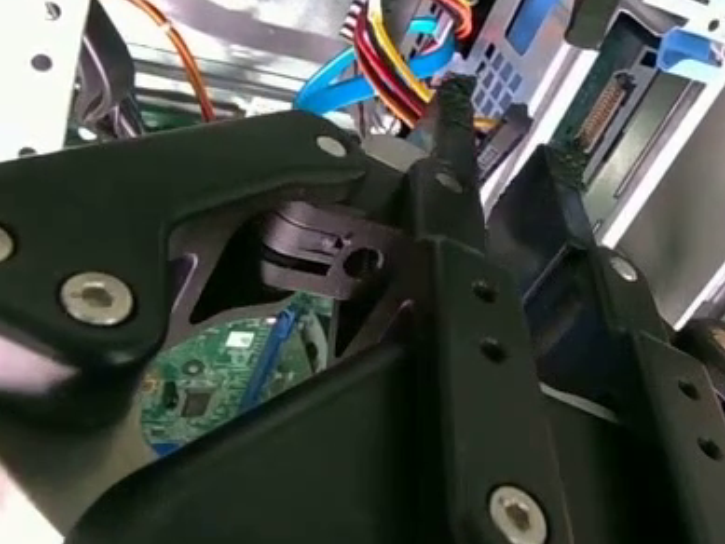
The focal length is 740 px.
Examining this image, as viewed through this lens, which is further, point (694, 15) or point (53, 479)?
point (694, 15)

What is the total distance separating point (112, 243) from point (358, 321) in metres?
0.046

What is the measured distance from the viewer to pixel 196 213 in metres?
0.088

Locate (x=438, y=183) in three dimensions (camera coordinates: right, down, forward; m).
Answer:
(0.012, -0.014, 0.118)

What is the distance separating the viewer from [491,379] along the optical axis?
80 mm

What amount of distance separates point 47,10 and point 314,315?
0.870 ft

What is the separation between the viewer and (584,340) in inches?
4.47

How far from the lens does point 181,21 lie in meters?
0.297

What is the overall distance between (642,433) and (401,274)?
0.124 feet

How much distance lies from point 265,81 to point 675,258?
0.187 m

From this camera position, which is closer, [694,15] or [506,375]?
[506,375]

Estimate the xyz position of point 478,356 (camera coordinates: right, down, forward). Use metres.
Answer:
(0.013, 0.009, 0.082)

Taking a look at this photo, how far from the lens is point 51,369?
0.221 feet

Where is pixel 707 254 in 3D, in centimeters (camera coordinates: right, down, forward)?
(12.2, -0.6, 25.2)

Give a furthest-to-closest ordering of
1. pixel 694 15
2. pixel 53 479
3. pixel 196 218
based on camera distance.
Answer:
1. pixel 694 15
2. pixel 196 218
3. pixel 53 479

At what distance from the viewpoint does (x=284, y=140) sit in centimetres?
10.6

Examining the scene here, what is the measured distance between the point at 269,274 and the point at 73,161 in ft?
0.109

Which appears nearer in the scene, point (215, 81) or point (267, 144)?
point (267, 144)

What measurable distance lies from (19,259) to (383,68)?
0.380 ft

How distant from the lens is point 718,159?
0.252 m

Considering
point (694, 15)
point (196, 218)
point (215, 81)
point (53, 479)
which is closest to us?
point (53, 479)

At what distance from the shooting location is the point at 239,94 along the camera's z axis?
32.7 centimetres

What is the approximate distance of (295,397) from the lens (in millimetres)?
78
